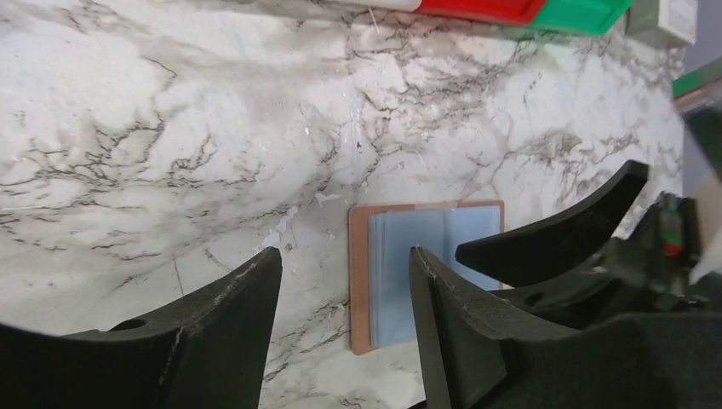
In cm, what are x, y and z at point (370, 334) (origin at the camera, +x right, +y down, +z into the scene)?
(0.4, 9.1, 26.6)

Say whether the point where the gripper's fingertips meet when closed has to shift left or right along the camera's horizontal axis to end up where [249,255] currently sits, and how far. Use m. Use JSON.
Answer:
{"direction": "left", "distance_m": 0.062}

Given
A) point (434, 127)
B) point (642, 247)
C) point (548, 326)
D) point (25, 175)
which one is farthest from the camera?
point (434, 127)

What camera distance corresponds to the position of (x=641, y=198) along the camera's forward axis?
499mm

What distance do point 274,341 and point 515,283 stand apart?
16.1 centimetres

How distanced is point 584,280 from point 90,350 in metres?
0.154

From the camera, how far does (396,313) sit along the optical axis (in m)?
0.270

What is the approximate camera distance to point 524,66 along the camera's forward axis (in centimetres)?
35.0

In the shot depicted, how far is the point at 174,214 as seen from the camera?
19.8cm

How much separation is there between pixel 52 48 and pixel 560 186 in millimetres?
421

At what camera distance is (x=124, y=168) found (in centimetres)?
18.5

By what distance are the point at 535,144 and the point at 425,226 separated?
16.7 centimetres

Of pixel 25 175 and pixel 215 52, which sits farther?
pixel 215 52

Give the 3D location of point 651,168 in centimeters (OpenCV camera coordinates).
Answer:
(40.2, -5.7, 51.1)

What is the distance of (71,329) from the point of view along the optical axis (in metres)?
0.177

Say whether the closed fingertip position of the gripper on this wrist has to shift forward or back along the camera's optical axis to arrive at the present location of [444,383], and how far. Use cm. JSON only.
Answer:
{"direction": "back", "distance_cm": 5.8}

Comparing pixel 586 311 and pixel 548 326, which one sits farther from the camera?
pixel 586 311

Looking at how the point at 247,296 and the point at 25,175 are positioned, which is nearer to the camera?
the point at 247,296

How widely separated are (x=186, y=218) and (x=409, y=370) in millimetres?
204

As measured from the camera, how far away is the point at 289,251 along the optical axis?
9.23 inches

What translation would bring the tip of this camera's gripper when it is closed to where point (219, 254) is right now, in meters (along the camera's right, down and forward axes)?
(-0.076, 0.007, 0.063)

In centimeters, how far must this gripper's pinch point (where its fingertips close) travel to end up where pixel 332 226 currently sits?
10.2

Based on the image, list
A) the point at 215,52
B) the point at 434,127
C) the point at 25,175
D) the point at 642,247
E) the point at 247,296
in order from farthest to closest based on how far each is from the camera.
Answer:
the point at 434,127
the point at 215,52
the point at 25,175
the point at 642,247
the point at 247,296

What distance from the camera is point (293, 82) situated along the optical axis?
22.9cm

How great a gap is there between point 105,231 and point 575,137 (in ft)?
1.423

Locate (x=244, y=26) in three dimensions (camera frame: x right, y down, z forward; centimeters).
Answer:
(-7.0, -10.5, 21.2)

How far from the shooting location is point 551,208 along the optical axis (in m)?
0.385
